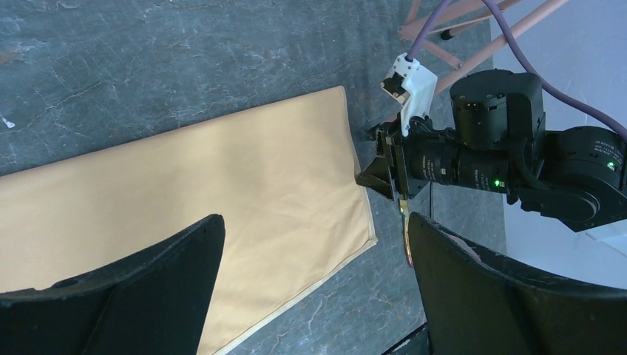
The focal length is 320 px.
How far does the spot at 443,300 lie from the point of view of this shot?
106 mm
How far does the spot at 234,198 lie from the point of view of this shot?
354 mm
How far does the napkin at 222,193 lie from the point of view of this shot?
346 mm
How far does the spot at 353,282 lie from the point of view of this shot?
468 mm
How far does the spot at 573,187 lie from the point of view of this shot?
259 mm
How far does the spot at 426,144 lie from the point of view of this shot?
345 mm
